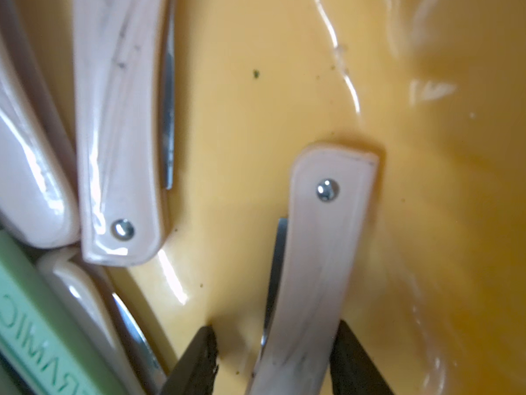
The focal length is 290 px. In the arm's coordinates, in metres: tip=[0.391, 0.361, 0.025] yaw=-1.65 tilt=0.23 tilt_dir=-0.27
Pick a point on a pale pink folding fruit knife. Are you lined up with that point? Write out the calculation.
Pale pink folding fruit knife: pixel (311, 280)
Where the gripper would land: (270, 342)
Gap right in the image ≈ 0.011 m
Gap up in the image ≈ 0.027 m
Image right, in the arm's axes = (cos(yaw), sin(yaw)) = (cos(-1.65), sin(-1.65)) = (-0.079, -0.997)
Image up, in the arm's axes = (-sin(yaw), cos(yaw)) = (0.997, -0.079)
Move = gap right × image right + gap up × image up = 0.011 × (-0.079, -0.997) + 0.027 × (0.997, -0.079) = (0.026, -0.013) m
New position = tip + move = (0.391, 0.361) + (0.026, -0.013) = (0.417, 0.348) m
Distance to move = √(0.026² + (-0.013)²) = 0.029 m
Lined up (within 0.02 m)? 0.029 ≥ 0.02, so no
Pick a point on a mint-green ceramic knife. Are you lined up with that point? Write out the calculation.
Mint-green ceramic knife: pixel (34, 315)
Where the gripper would land: (270, 342)
Gap right in the image ≈ -0.063 m
Gap up in the image ≈ 0.020 m
Image right, in the arm's axes = (cos(yaw), sin(yaw)) = (cos(-1.65), sin(-1.65)) = (-0.079, -0.997)
Image up, in the arm's axes = (-sin(yaw), cos(yaw)) = (0.997, -0.079)
Move = gap right × image right + gap up × image up = -0.063 × (-0.079, -0.997) + 0.020 × (0.997, -0.079) = (0.025, 0.061) m
New position = tip + move = (0.391, 0.361) + (0.025, 0.061) = (0.416, 0.422) m
Distance to move = √(0.025² + 0.061²) = 0.066 m
Lined up (within 0.02 m)? 0.066 ≥ 0.02, so no
